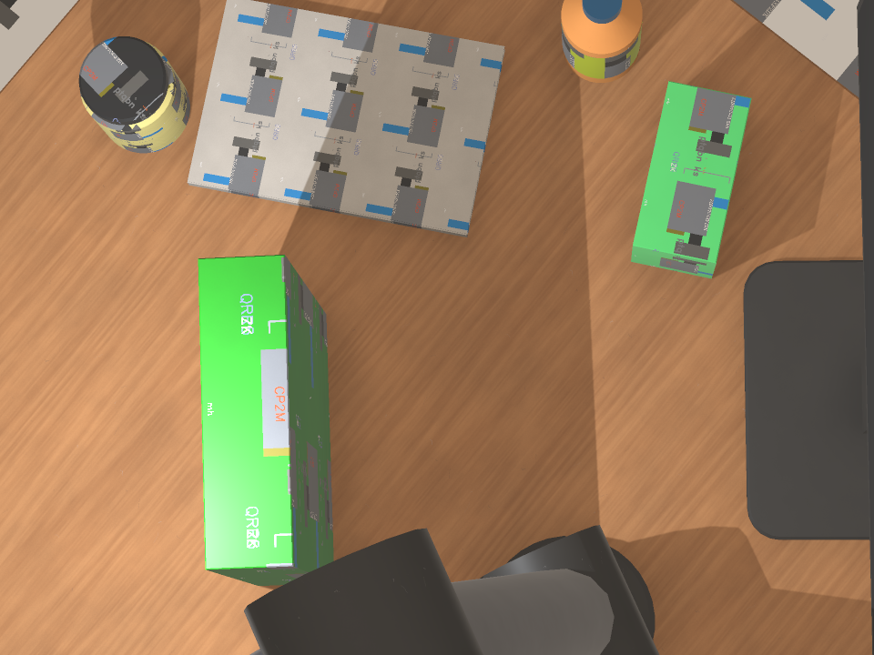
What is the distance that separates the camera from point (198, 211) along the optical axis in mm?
2044

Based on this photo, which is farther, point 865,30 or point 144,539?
point 144,539

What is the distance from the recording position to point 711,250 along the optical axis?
1.939m

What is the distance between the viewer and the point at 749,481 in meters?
1.979

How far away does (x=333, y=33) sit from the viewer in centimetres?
204.7

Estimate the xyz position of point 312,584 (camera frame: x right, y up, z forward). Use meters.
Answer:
(-0.060, -0.124, 1.223)

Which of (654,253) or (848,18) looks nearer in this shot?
(654,253)

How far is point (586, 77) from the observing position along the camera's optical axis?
2033mm

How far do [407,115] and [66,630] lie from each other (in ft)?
1.614

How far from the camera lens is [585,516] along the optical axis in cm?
199.2

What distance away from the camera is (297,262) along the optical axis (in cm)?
203.4

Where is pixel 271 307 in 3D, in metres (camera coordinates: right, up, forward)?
(-0.113, 0.014, 1.740)

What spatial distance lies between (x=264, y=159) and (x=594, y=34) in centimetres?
29.2

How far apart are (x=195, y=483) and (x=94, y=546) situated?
9.4cm

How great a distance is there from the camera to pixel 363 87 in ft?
6.690

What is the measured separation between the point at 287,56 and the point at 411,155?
130 mm

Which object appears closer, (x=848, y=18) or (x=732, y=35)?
(x=732, y=35)
